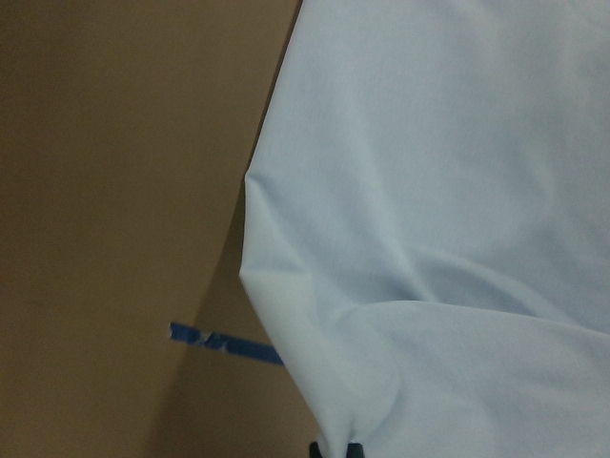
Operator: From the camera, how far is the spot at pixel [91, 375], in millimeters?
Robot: About 259 mm
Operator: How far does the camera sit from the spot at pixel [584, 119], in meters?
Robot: About 0.296 m
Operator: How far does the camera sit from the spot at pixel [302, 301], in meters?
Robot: About 0.251 m
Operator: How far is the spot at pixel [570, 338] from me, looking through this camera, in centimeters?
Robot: About 29.9 cm
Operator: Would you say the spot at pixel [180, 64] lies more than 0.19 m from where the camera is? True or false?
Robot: True
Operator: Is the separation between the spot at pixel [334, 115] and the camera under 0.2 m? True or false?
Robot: False
